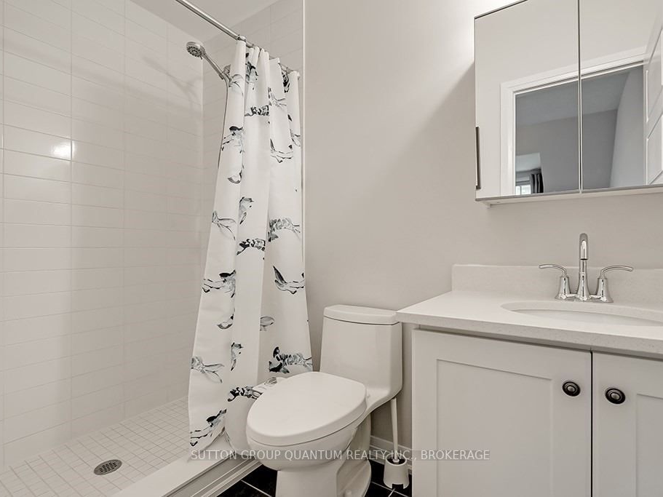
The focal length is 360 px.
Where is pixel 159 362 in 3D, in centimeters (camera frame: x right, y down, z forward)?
(-105, 70, 223)

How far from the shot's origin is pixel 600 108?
3.63ft

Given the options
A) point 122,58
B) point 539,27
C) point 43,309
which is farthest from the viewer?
point 122,58

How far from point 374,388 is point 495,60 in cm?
132

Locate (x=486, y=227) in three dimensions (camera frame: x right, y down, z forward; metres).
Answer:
(0.61, -0.08, 1.39)

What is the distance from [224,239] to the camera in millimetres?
1524

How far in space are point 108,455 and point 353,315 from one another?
133cm

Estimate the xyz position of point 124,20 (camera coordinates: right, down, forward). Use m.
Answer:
(-1.18, -1.30, 2.08)

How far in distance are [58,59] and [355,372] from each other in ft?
6.81

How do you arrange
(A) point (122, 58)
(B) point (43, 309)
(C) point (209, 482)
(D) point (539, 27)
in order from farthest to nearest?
(A) point (122, 58)
(B) point (43, 309)
(C) point (209, 482)
(D) point (539, 27)

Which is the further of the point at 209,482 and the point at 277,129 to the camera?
the point at 277,129

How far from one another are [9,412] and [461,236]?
2115mm

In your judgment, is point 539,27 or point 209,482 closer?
point 539,27

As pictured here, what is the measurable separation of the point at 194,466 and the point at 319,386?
0.61 meters

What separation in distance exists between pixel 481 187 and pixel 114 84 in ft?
6.65

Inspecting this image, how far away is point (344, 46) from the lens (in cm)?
177

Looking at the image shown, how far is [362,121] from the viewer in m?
1.72

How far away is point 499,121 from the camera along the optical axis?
1289mm

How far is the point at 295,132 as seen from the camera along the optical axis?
184cm

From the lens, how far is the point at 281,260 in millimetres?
1721

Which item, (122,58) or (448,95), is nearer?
(448,95)

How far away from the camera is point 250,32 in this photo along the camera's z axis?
215cm

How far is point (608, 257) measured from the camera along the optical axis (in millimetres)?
1169
